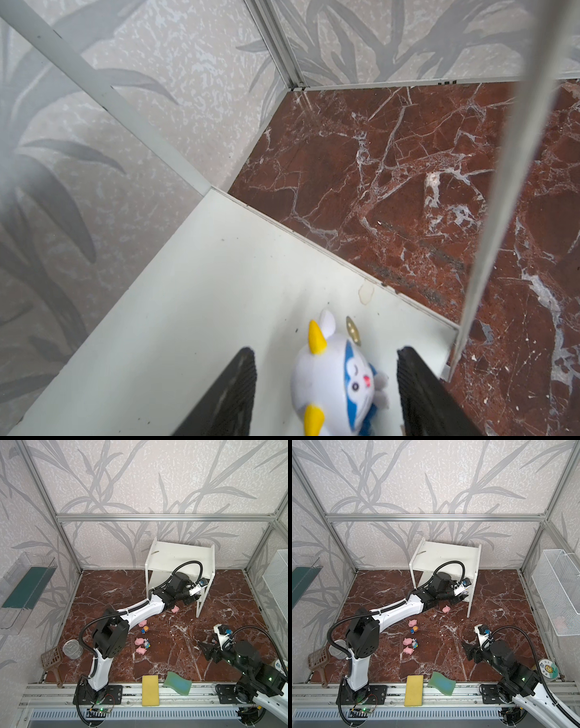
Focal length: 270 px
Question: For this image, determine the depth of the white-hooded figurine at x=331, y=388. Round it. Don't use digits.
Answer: Eight centimetres.

